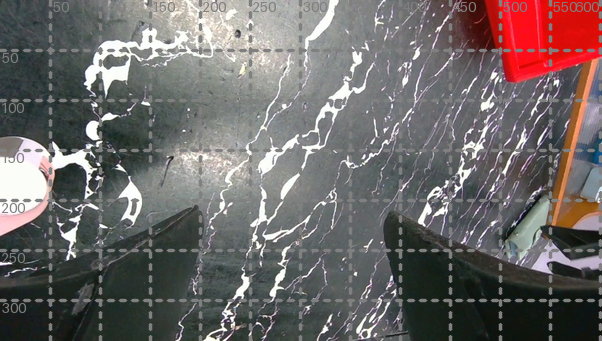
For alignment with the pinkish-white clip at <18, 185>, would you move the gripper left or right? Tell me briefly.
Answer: Left!
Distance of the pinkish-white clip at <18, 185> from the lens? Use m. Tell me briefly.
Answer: Roughly 0.124 metres from the viewpoint.
